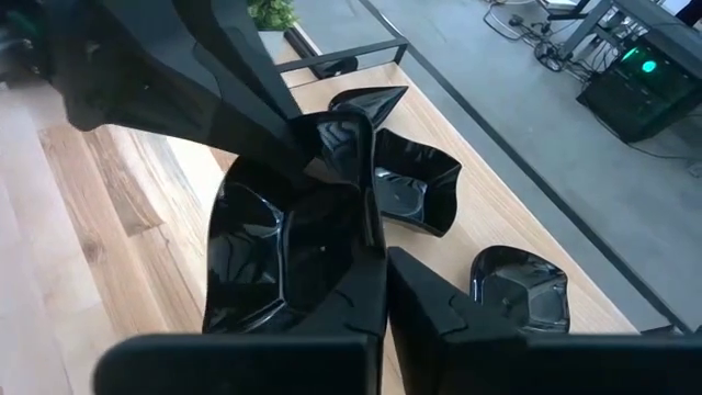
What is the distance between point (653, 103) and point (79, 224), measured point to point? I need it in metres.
Approximately 2.825 metres

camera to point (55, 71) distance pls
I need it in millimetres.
Approximately 104 millimetres

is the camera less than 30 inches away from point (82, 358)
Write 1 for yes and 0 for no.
1

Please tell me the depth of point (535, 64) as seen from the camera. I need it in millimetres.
Approximately 2591 millimetres

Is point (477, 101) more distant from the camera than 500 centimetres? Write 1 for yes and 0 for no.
0

